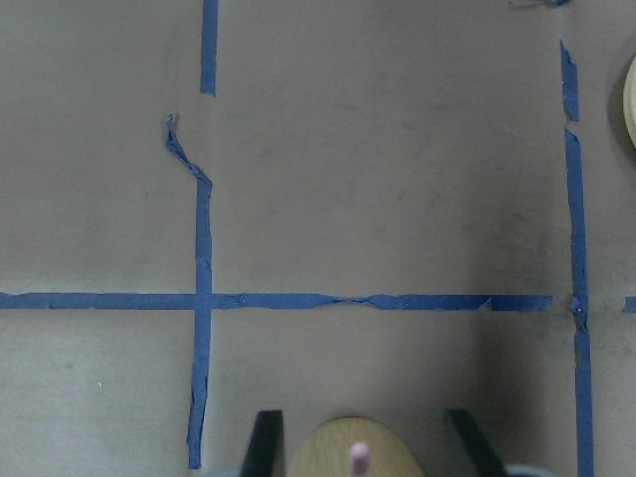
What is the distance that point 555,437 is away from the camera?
0.323 m

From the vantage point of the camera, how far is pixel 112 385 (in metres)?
0.330

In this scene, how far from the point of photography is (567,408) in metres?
0.325

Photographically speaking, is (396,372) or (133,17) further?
(133,17)

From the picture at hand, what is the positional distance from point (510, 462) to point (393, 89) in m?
0.246

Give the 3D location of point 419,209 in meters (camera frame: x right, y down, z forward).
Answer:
(0.065, -0.019, 0.339)

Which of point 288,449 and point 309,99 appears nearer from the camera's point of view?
point 288,449

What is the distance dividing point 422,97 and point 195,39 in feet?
0.504

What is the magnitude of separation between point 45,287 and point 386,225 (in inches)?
8.59

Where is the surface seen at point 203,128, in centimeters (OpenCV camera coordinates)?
(-7.4, -7.1, 34.6)

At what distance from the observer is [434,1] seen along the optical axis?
35.4 centimetres

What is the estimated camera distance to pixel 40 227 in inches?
13.42

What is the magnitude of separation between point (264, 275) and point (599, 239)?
0.704 ft

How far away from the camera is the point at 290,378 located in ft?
1.080

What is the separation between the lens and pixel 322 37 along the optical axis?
35.2 cm

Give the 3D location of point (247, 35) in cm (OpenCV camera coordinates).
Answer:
(-4.7, -13.4, 35.3)

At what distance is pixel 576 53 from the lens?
1.144 feet

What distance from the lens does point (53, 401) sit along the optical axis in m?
0.329

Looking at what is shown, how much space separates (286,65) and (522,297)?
21.3cm

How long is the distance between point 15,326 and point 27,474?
0.090m
